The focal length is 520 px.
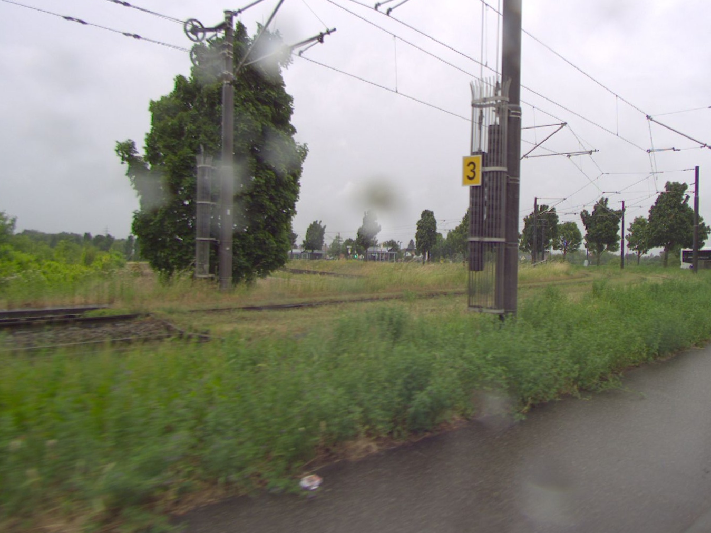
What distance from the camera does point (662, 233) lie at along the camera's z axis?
54327mm

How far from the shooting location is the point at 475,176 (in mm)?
6936

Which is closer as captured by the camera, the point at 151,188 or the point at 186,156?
the point at 186,156

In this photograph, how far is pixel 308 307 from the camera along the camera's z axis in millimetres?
10647

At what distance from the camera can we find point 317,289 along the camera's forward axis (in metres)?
15.5

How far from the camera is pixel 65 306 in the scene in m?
11.6

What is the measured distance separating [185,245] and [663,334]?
594 inches

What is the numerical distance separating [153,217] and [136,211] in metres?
0.84

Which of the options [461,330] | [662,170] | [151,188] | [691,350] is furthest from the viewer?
[662,170]

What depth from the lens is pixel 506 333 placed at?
6.60 m

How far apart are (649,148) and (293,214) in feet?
48.4

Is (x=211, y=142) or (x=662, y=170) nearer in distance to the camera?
(x=211, y=142)

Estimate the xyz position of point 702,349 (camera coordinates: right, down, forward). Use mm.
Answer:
(4950, 1152, 7100)

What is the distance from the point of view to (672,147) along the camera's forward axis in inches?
799

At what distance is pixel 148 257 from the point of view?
18525 millimetres

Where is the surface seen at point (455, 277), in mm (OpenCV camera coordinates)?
(3957, 424, 20444)

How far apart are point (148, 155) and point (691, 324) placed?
1785 cm

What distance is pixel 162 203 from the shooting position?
1782 cm

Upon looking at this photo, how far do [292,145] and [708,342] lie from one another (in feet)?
55.0

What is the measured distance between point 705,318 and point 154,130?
1695 cm

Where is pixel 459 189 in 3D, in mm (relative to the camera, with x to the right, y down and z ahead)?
(1440, -1024, 7096)

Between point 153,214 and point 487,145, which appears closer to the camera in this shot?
point 487,145

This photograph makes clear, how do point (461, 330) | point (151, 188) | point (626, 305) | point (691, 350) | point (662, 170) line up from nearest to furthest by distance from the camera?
point (461, 330) < point (691, 350) < point (626, 305) < point (151, 188) < point (662, 170)
